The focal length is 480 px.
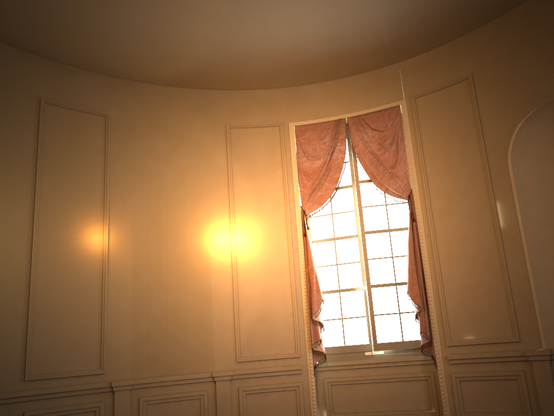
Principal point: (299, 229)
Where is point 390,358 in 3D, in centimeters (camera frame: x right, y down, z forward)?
(100, 141, 525)

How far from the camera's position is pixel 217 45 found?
5124 millimetres

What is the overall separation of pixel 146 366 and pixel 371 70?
13.9ft

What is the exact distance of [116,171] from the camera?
208 inches

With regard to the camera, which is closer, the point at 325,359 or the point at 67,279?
the point at 67,279

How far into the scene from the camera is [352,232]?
5.71 m

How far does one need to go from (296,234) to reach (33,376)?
9.77 feet

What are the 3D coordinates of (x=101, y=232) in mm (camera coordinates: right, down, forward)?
(-2076, 26, 5051)

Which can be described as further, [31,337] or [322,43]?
[322,43]

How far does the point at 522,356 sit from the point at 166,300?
360 centimetres

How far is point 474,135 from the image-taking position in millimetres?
5055

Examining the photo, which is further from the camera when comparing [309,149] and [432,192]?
[309,149]

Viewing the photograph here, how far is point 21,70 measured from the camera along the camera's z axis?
490 cm

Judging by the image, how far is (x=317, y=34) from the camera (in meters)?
5.08

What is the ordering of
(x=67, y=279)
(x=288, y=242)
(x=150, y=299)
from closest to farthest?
(x=67, y=279) < (x=150, y=299) < (x=288, y=242)

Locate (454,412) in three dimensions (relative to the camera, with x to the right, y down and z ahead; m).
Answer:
(1.54, 1.80, 4.74)

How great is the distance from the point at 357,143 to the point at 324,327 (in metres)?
2.20

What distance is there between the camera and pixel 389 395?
5.21 metres

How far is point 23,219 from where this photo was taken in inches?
181

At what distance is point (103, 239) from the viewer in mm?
5039

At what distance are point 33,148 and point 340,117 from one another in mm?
3371

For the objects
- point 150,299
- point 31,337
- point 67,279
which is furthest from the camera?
point 150,299

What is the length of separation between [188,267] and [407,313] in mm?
2479
